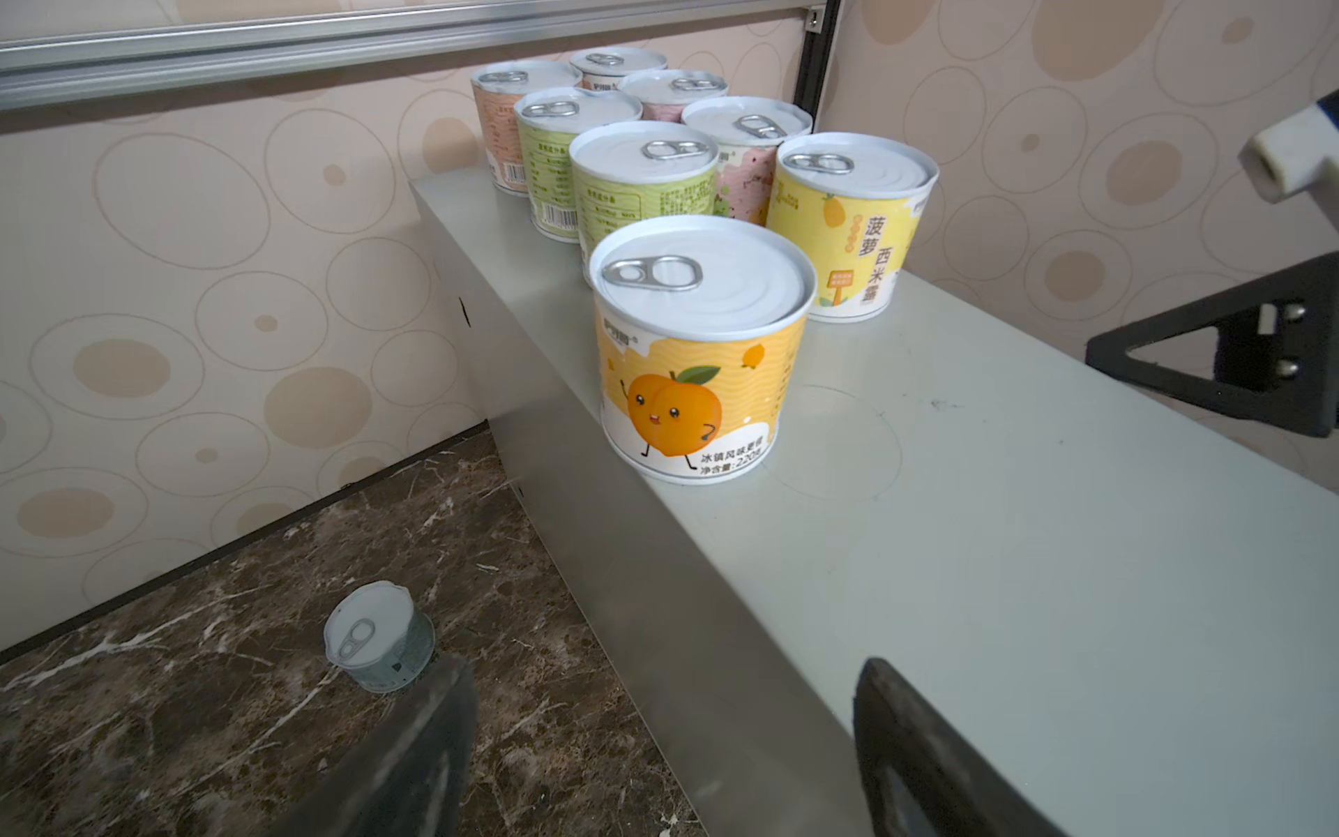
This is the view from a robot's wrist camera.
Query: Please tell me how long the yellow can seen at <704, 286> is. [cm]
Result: 9.5 centimeters.
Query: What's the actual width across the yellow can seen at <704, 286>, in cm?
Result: 6.5 centimeters.
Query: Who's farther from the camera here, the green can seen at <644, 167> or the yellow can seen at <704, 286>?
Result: The green can.
